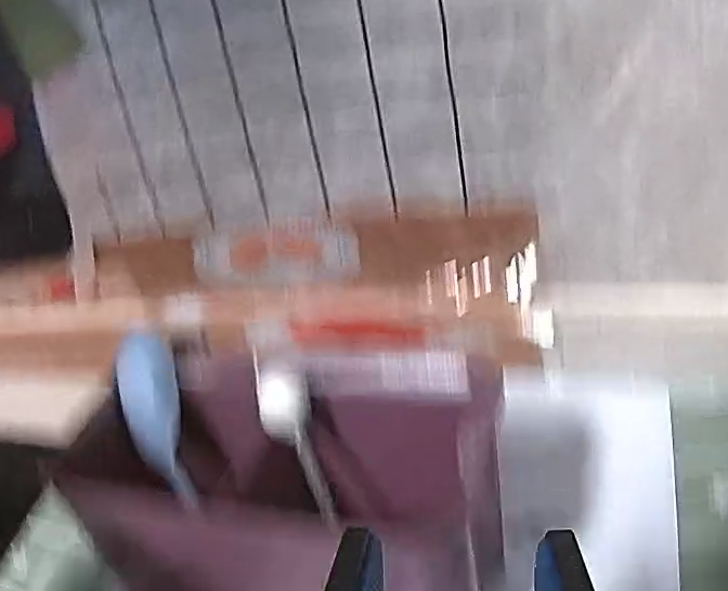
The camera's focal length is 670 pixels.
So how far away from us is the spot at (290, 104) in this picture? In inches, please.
Around 14.2 inches
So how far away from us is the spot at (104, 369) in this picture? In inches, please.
Around 20.2 inches
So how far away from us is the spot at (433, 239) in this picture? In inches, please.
Around 15.0 inches
